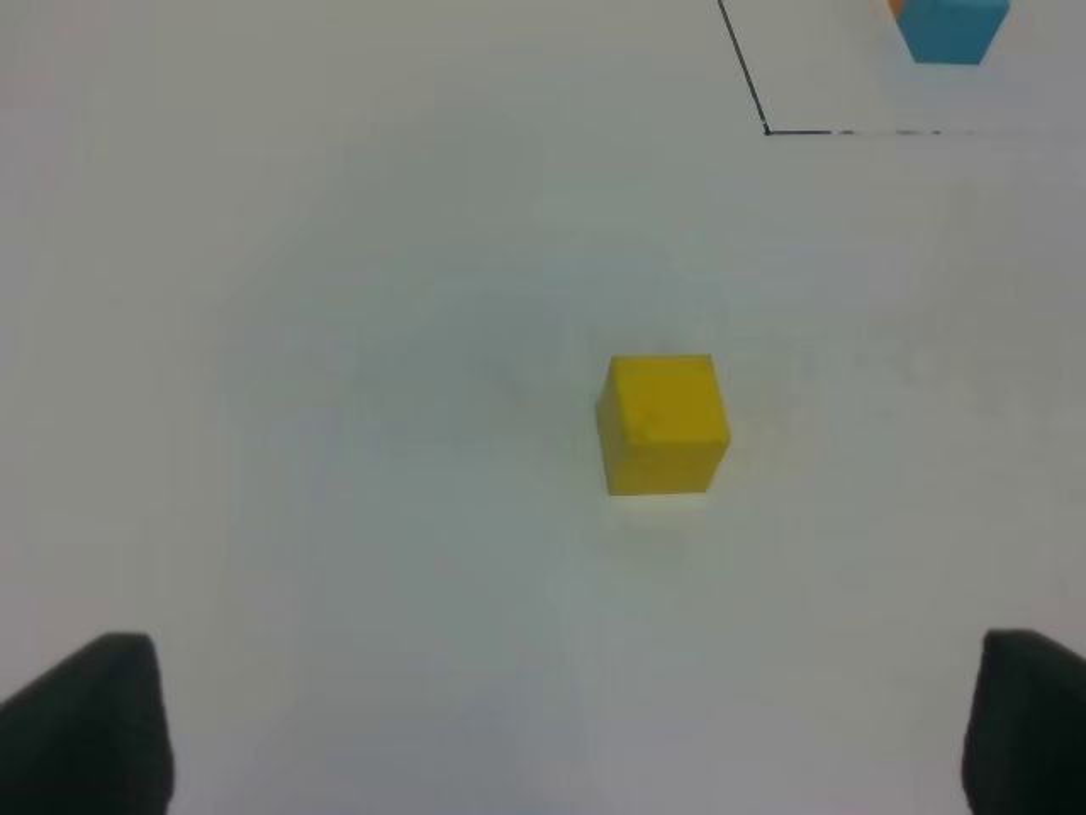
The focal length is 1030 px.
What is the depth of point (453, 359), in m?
0.428
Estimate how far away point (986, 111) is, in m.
0.550
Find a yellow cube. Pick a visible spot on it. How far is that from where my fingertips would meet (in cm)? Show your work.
Where the fingertips would meet: pixel (580, 664), depth ≈ 12.4 cm
Yellow cube: pixel (662, 427), depth ≈ 37.4 cm
Forward = object depth − fingertip depth = 37.4 − 12.4 = 25.0 cm
Right of the fingertips ≈ 3.7 cm
Down from the fingertips ≈ -2.5 cm
Total distance = √(forward² + right² + down²) = √(25.0² + 3.7² + (-2.5)²) = 25.4 cm
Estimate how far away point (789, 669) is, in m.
0.366
